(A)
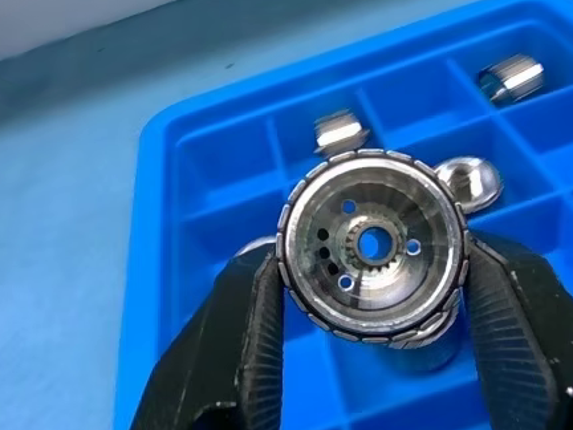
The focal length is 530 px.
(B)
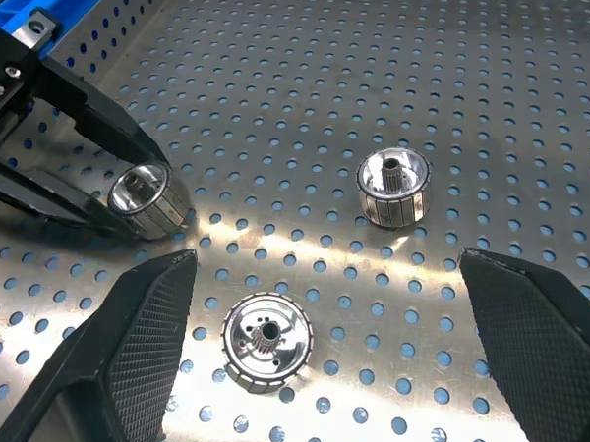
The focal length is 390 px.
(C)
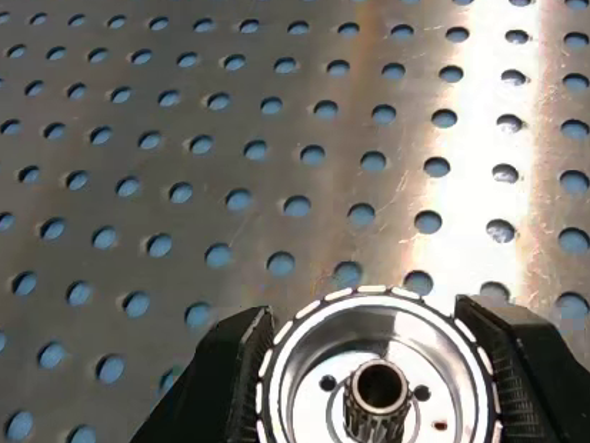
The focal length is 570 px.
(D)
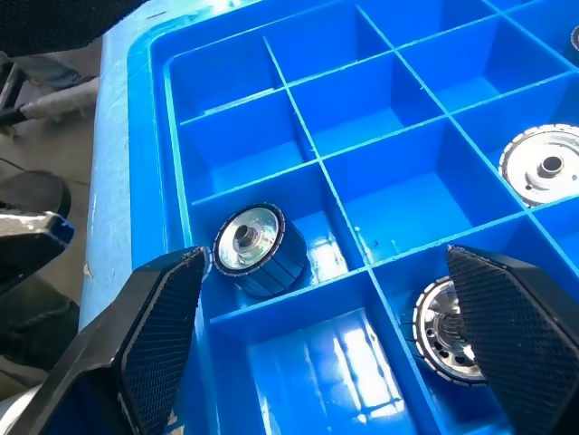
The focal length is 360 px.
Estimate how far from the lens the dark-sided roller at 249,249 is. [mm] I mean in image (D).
139
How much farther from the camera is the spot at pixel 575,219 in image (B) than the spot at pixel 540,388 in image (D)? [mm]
150
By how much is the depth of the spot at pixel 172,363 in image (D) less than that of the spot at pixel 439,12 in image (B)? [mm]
254
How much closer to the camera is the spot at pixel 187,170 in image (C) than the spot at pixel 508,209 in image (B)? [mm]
70
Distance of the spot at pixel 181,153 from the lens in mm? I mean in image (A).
247
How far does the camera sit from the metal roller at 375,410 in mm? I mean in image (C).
81
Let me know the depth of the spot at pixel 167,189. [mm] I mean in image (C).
148
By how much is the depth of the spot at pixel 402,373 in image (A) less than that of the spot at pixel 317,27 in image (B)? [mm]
143
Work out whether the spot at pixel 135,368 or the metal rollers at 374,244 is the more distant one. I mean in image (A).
spot at pixel 135,368
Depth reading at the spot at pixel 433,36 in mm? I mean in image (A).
241
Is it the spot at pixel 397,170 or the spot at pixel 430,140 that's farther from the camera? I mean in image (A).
spot at pixel 430,140
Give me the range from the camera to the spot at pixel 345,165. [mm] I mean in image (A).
102
